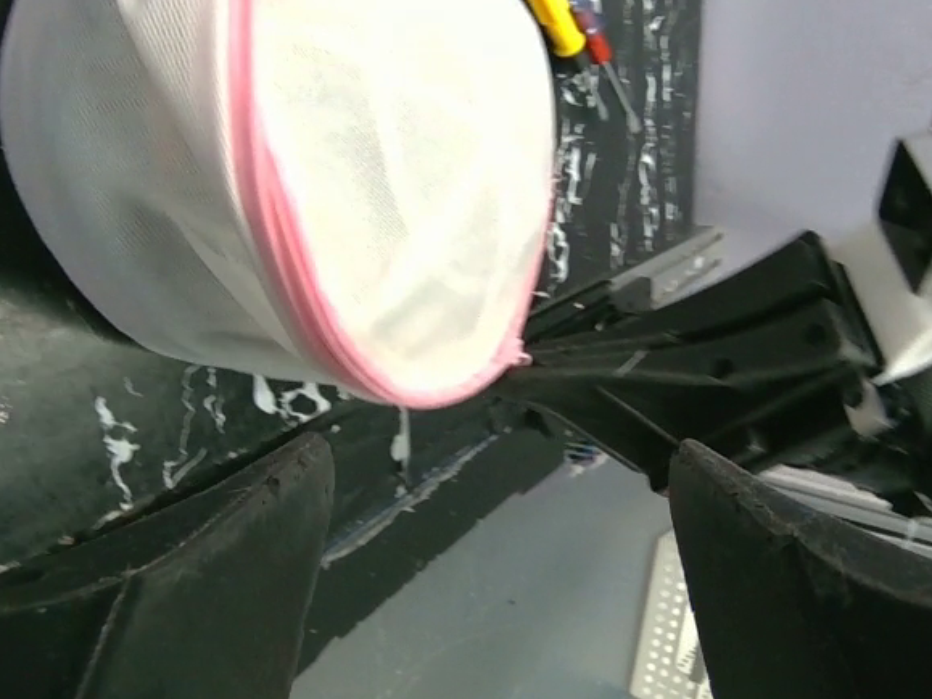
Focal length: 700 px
(1) What left-right shift would put the TCP in line with the bag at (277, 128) (millimetres)? No need to be exact. Number only. Count right as positive.
Solution: -46
(2) Say the depth of the bag. Measure in millimetres. No need to be exact. Number only.
Solution: 144
